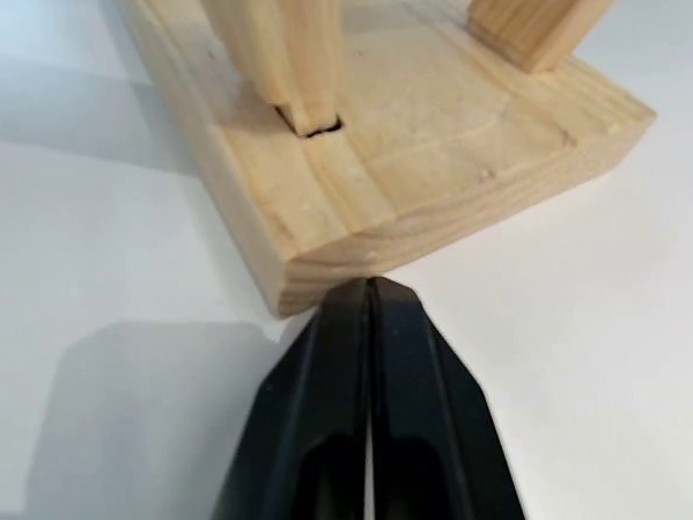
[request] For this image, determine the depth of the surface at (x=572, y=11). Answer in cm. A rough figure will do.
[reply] 12
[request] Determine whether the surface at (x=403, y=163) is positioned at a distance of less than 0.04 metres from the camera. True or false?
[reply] false
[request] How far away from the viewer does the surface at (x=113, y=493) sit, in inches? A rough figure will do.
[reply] 3
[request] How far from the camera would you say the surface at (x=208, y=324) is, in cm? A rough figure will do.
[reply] 9
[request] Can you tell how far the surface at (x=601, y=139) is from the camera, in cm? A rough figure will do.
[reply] 12
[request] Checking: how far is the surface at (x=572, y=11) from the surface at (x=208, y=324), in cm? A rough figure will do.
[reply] 15
